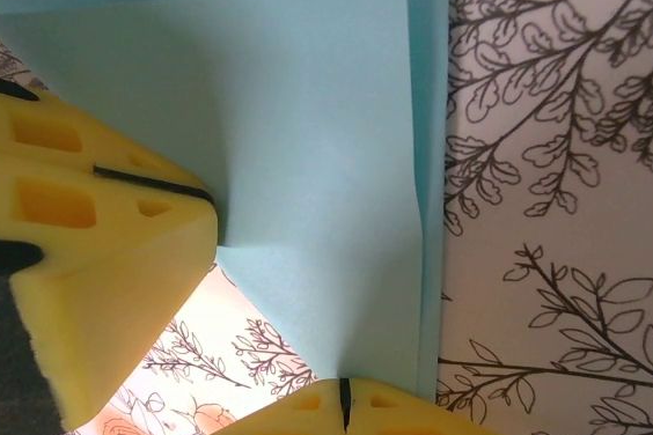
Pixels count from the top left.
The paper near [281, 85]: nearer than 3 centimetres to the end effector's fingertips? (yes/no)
no
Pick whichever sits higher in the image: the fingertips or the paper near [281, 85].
the paper near [281, 85]
